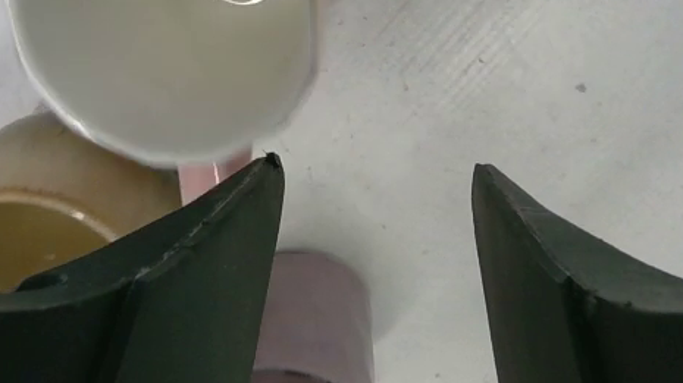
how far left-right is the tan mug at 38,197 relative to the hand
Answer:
Left 11.9 centimeters.
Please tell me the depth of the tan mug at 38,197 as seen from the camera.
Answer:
20.0 centimeters.
